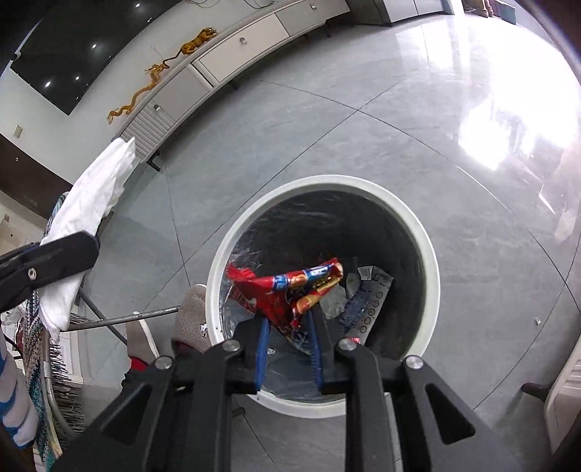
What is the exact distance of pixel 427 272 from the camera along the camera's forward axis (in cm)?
15.3

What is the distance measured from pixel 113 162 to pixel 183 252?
72.2 cm

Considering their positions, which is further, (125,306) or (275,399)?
(125,306)

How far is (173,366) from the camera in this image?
6.4 cm

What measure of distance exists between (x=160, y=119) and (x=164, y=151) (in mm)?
363

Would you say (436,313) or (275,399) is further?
(275,399)

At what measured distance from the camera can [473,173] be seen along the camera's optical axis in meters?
0.38

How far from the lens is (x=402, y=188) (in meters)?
0.46

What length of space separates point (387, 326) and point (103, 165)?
33.9 centimetres

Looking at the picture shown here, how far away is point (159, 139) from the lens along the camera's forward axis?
3.520 ft

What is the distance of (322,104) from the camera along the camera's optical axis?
27.82 inches

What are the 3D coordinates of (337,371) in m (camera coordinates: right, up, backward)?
(0.018, -0.046, -0.071)

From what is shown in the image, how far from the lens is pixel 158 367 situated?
0.200 ft

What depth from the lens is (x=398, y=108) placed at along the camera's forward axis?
21.55 inches

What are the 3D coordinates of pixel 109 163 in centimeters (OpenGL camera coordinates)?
(-9.3, 4.3, -8.3)

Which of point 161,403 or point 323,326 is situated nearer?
point 161,403

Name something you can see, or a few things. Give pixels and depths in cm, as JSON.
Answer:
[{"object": "white-rimmed trash bin", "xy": [432, 261], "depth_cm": 15.4}]

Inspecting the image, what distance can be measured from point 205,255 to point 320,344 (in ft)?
2.15
